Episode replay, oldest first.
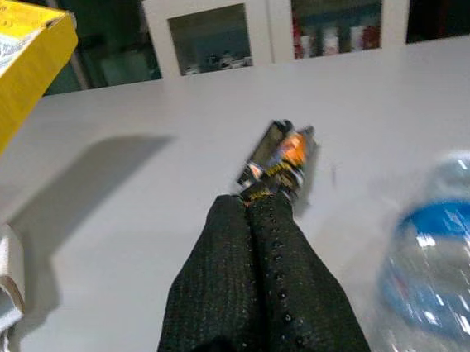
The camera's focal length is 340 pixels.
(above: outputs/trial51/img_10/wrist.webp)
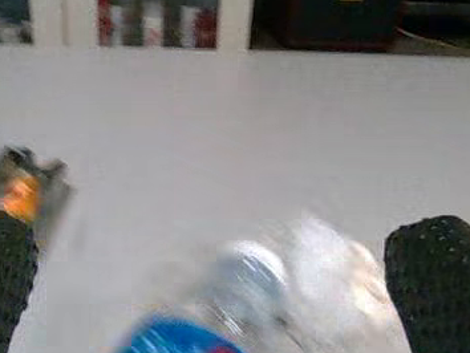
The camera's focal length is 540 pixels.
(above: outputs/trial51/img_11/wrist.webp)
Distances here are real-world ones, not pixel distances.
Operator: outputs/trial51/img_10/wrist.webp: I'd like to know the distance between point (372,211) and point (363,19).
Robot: 962 mm.
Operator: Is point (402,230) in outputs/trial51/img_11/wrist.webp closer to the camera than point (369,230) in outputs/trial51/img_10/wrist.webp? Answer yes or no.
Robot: Yes.
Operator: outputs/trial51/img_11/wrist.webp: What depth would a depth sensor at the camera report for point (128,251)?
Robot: 269 mm.
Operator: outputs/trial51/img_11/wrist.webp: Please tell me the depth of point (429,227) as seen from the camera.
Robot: 98 mm.
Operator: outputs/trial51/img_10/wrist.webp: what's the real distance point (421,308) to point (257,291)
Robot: 75 mm.
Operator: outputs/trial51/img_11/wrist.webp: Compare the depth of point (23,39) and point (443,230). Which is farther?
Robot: Point (23,39).
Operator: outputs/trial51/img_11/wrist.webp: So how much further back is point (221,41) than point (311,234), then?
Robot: 871 mm.
